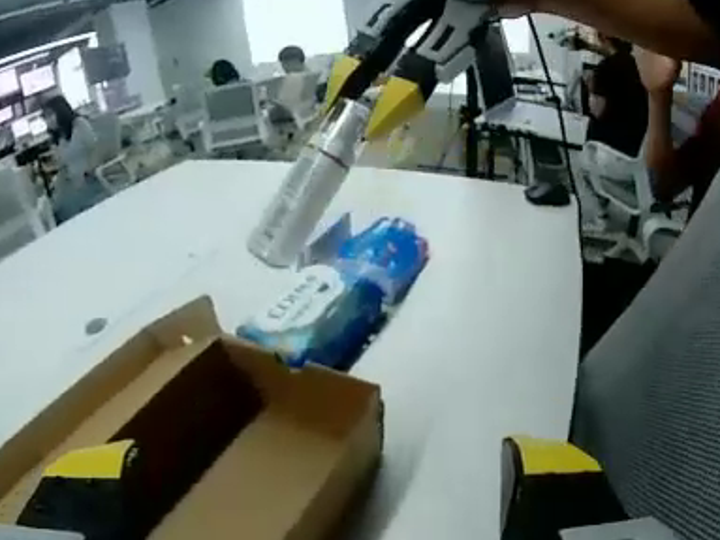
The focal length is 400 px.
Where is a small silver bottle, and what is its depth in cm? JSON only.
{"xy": [316, 175], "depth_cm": 24.6}
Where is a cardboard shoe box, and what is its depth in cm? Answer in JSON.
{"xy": [299, 429], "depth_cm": 34.7}
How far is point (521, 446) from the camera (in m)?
0.099
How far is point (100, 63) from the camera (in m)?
2.935
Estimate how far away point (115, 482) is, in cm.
7.9
